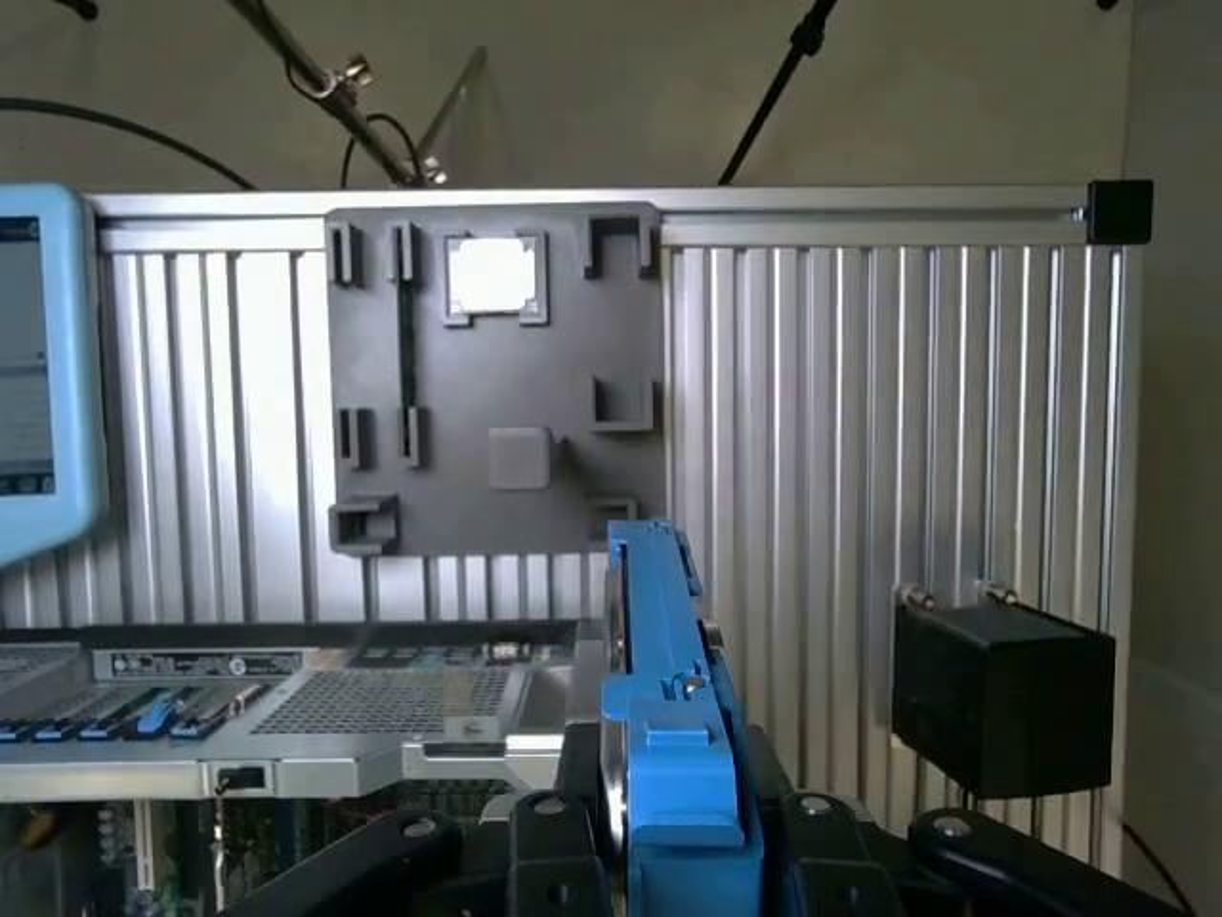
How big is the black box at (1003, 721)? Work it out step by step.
True size ≈ 11.1 cm
Edge pixels: (1003, 604), (1003, 797)
Apparent size = 797 - 604 = 193 px
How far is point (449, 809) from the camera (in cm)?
47.0
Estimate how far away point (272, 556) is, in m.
0.479
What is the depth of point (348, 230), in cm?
43.8
